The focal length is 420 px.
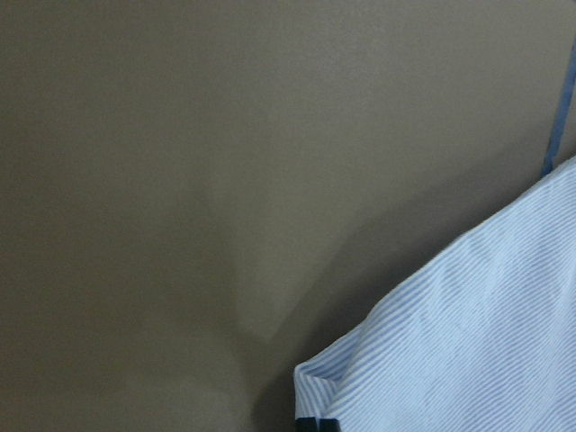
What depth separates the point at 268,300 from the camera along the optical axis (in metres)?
0.187

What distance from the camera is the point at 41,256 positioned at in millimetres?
152

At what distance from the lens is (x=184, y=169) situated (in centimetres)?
17.2

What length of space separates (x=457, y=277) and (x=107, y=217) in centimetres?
15.9

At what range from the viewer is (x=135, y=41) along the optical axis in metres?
0.164

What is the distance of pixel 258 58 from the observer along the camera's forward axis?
0.186 metres

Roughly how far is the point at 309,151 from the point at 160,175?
0.224ft

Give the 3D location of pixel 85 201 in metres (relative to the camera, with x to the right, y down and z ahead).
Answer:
(-0.076, -0.007, 0.158)

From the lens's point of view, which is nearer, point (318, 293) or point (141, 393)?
point (141, 393)

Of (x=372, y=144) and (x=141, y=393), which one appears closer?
(x=141, y=393)

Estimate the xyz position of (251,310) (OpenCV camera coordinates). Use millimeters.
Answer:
(-16, 40, 184)

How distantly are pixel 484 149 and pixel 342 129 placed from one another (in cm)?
9.4

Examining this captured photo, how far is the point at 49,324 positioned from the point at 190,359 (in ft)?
0.180

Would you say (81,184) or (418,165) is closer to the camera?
(81,184)

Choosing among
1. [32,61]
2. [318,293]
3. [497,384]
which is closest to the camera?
[32,61]

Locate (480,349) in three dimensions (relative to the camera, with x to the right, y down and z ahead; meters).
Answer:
(0.099, 0.068, 0.217)

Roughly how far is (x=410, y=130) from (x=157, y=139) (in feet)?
0.424

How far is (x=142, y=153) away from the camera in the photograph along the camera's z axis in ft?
0.544

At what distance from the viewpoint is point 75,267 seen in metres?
0.156

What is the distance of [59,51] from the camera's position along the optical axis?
154 mm

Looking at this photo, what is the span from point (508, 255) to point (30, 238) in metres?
0.219

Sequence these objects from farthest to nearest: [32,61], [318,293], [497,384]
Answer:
[497,384], [318,293], [32,61]

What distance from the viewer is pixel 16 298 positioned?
0.489 feet
